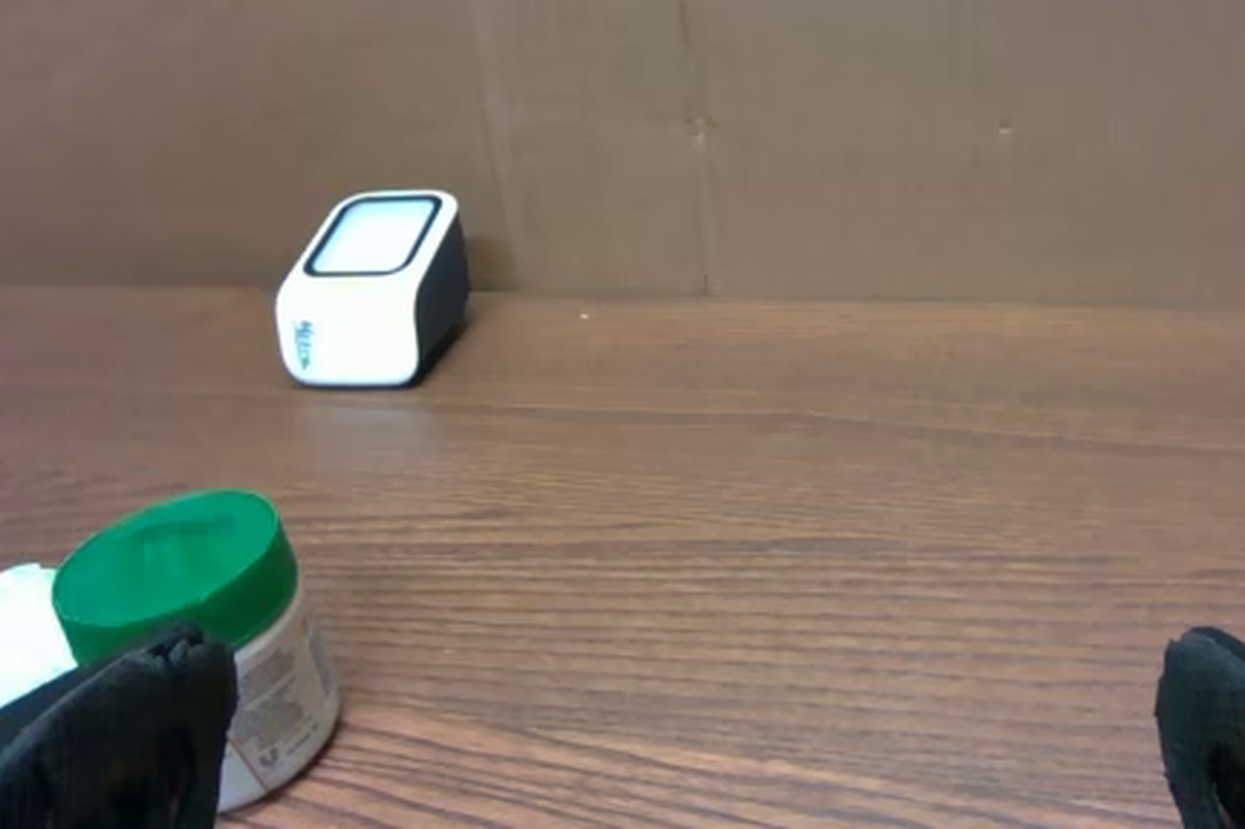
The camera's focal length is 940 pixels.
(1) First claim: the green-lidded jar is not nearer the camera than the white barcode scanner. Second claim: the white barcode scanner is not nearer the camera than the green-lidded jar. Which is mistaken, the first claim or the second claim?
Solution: the first claim
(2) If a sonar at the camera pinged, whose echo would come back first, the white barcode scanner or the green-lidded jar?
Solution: the green-lidded jar
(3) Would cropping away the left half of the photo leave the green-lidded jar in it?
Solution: no
